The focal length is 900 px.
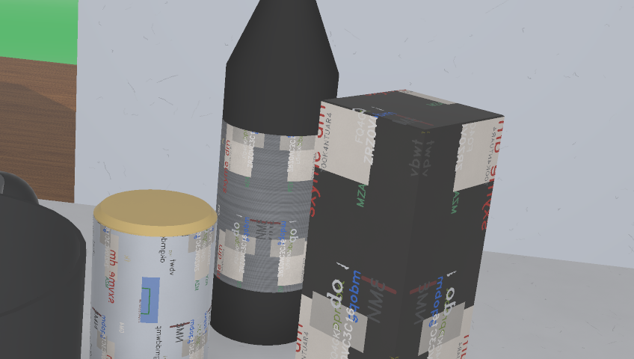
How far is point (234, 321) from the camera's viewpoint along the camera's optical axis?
0.62 metres

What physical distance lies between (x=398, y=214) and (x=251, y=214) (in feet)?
0.53

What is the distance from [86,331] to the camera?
0.62 metres

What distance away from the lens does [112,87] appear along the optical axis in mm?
1116

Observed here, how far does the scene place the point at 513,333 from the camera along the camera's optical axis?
0.68 meters

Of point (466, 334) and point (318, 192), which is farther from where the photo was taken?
point (466, 334)

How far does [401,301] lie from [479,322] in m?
0.24

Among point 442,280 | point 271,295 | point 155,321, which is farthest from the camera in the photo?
point 271,295

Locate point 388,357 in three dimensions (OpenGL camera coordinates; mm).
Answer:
(38, -95, -481)

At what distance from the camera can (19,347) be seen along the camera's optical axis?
39.6 cm

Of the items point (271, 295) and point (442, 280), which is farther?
point (271, 295)

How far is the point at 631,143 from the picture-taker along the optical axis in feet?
3.58

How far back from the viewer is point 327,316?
0.51 metres

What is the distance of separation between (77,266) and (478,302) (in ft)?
1.26

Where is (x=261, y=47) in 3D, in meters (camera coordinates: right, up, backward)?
(-0.035, 0.084, -0.574)

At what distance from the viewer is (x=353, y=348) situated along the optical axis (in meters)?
0.50

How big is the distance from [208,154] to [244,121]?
0.56 metres

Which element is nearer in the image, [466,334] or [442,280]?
[442,280]

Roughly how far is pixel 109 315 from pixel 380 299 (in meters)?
0.17

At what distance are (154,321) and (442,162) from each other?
0.20 m

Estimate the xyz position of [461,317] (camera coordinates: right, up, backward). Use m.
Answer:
(0.083, -0.079, -0.521)

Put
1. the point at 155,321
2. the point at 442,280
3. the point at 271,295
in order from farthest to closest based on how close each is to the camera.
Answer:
the point at 271,295, the point at 155,321, the point at 442,280

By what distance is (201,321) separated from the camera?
55.2 cm
